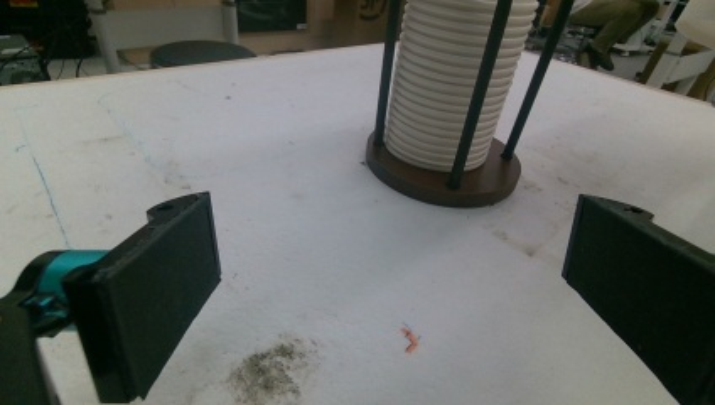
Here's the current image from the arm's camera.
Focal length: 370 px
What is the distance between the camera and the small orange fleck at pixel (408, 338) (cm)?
Somewhere near 15 centimeters.
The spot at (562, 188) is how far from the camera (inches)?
Roughly 10 inches.
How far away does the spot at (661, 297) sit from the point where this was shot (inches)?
3 inches from the camera.
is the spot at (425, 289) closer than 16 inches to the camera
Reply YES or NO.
YES
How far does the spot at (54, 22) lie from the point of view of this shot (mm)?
That's 1824 millimeters.
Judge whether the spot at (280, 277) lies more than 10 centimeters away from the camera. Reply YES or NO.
YES
